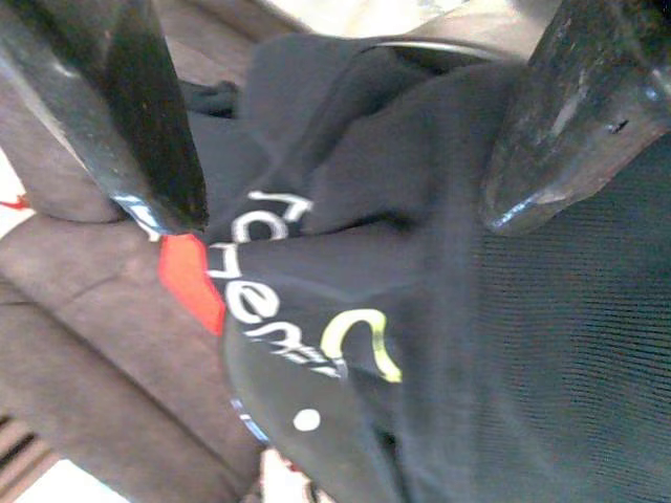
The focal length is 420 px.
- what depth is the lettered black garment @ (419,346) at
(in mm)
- About 134 millimetres.
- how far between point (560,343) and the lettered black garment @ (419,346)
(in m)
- About 0.043 metres.
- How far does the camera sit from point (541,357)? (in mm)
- About 106 millimetres.
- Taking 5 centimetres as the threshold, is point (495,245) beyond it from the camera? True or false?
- True.
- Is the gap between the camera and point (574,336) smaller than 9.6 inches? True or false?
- True.
